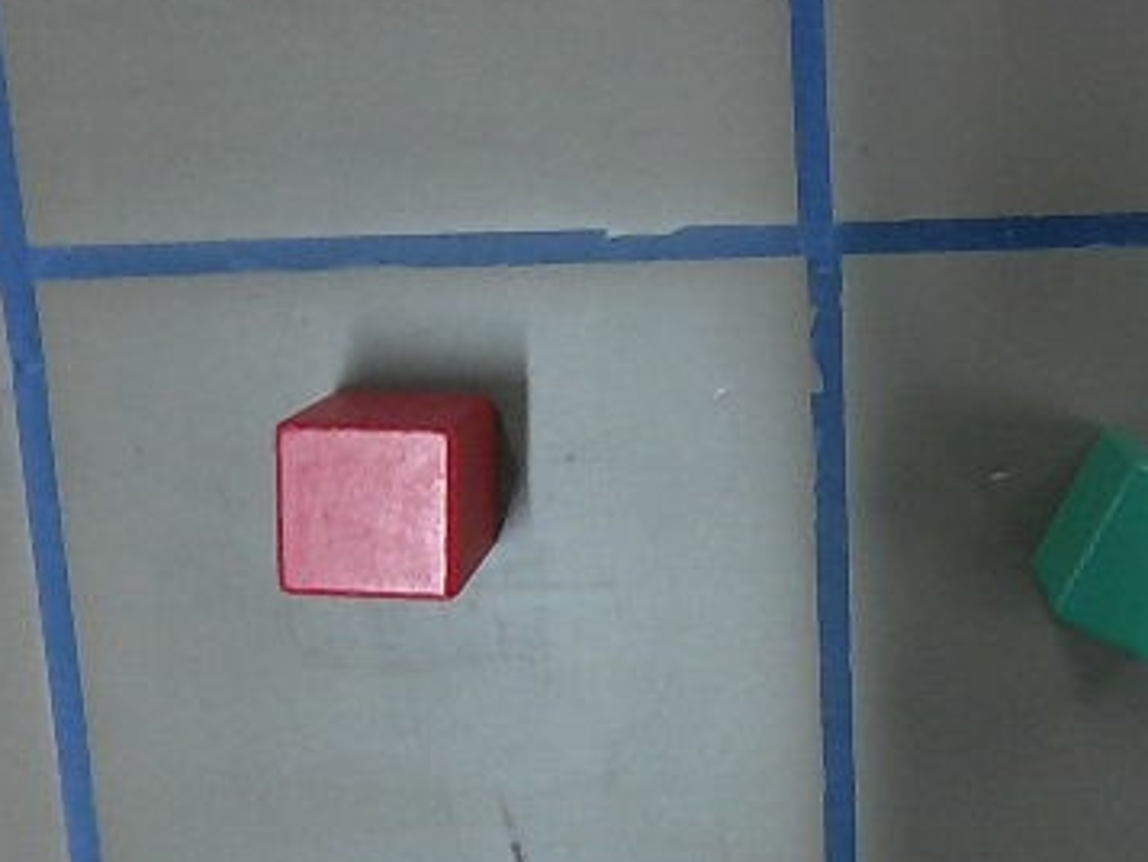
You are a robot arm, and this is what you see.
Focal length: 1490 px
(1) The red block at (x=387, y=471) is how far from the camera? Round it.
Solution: 40 centimetres
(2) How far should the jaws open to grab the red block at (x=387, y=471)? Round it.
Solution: 6 centimetres
